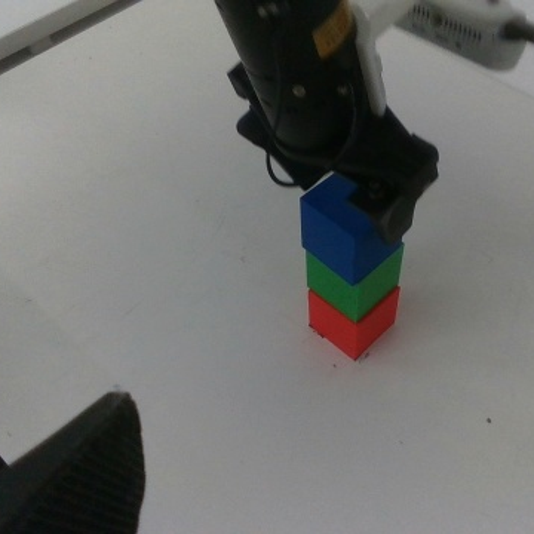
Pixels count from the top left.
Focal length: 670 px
How much left-right adjustment before the fingers are lined up with the green cube located at (355,298) (mm)? Positive means left.
Answer:
-23
Please tell me the depth of the green cube located at (355,298) as seen from the camera. I need it in mm.
Answer:
462
